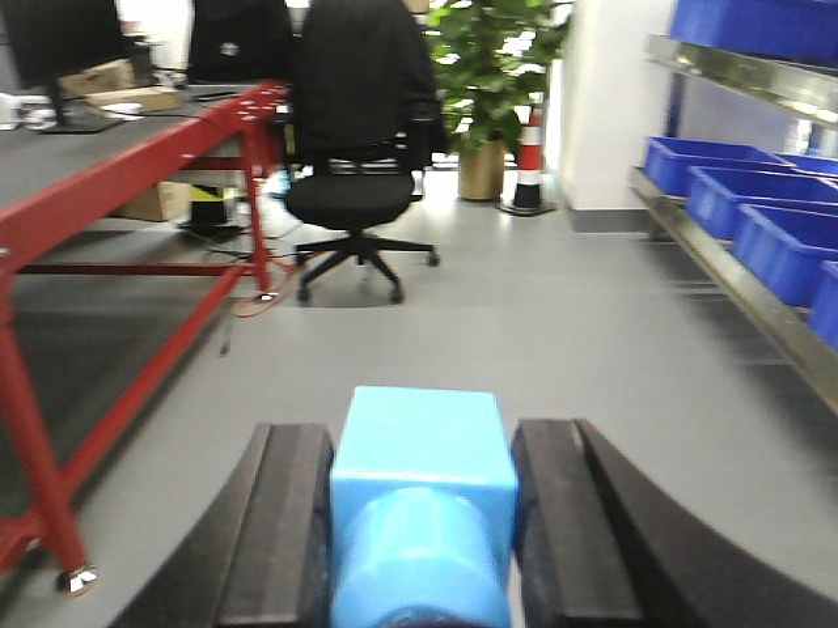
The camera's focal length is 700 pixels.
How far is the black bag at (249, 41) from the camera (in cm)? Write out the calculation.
True size ≈ 37.0 cm
Endpoints: (190, 41), (292, 41)
Size in the image = 292 - 190 = 102 px
Distance from the camera = focal length × true size / size in the image = 700 × 37.0 / 102 = 253.9 cm
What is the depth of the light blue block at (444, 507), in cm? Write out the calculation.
True size ≈ 2.6 cm
Endpoints: (331, 507), (513, 507)
Size in the image = 513 - 331 = 182 px
Distance from the camera = focal length × true size / size in the image = 700 × 2.6 / 182 = 10.0 cm
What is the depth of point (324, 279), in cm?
287.8
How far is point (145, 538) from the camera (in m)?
1.60
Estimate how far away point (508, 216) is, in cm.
351.8
